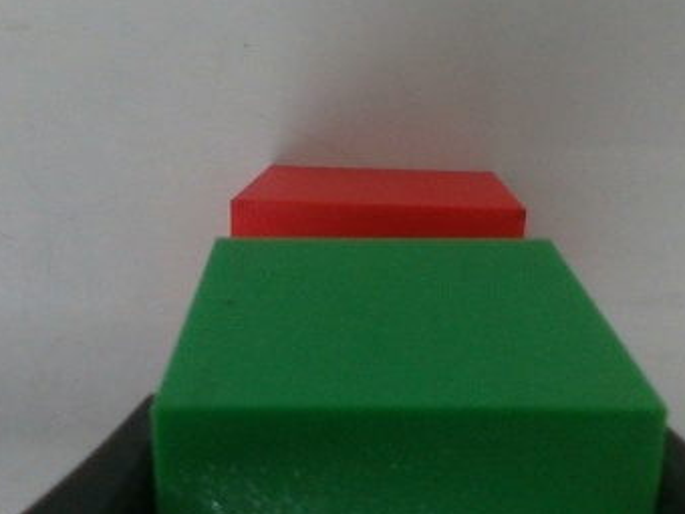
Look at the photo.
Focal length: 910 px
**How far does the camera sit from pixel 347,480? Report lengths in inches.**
3.9

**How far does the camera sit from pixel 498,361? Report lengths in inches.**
4.2

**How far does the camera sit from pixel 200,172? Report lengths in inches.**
7.9

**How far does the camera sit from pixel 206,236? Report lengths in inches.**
8.0

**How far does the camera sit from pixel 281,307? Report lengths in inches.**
4.7

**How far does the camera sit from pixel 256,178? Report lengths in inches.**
7.3

